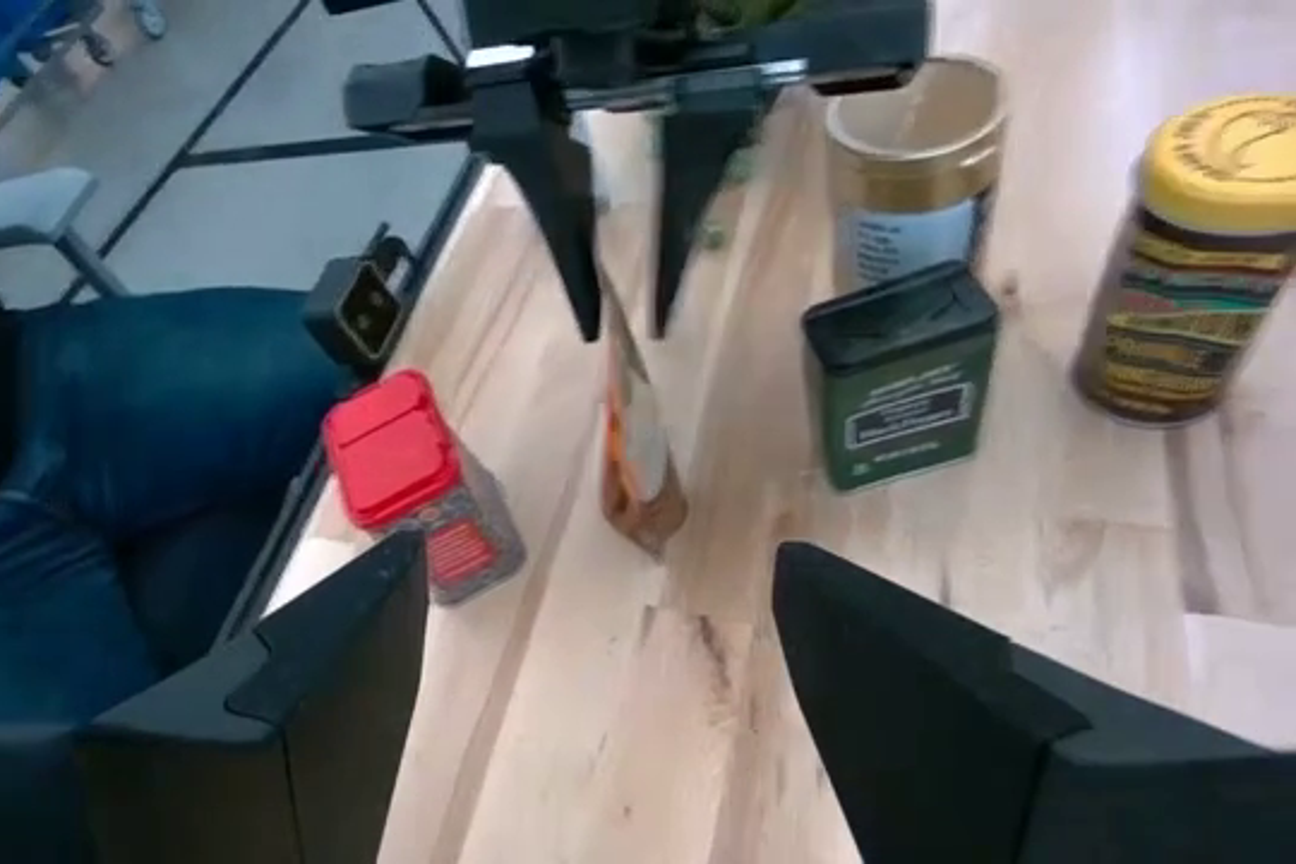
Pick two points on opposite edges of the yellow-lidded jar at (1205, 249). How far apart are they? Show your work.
Real size ≈ 11.3 cm
Edge pixels: (1148, 424), (1257, 96)
Size in pixels = √((1257 − 1148)² + (424 − 96)²) = 346 px
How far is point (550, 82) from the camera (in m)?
0.250
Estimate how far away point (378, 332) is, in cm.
43.9
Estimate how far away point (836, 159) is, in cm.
27.4
